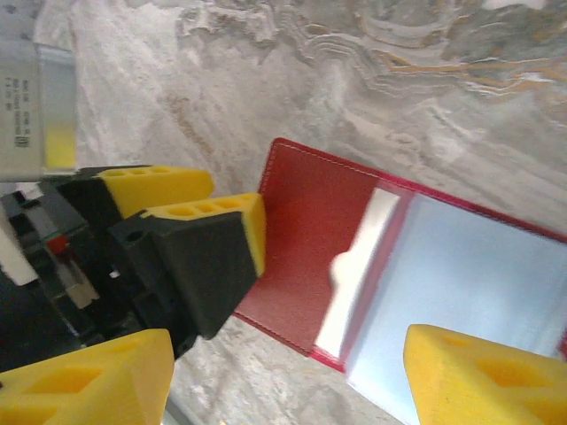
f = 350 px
The range from the camera to the pale pocket located at (460,292) is 15.1 cm.
The depth of the point at (548,163) is 13.3 cm.
The point at (66,328) lies at roughly 12.9 cm from the camera.
The point at (140,311) lies at roughly 12.7 cm from the camera.
